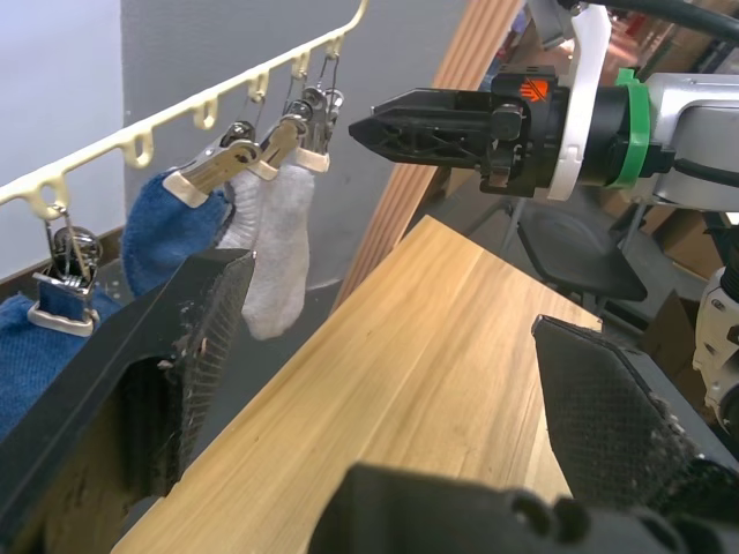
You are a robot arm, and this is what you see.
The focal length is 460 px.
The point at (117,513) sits 6.1 cm from the camera.
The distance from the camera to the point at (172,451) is 6.5 cm.
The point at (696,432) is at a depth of 6.3 cm.
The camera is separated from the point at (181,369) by 6.1 cm.
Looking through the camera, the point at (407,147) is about 21.6 cm away.
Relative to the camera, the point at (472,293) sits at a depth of 57.2 cm.
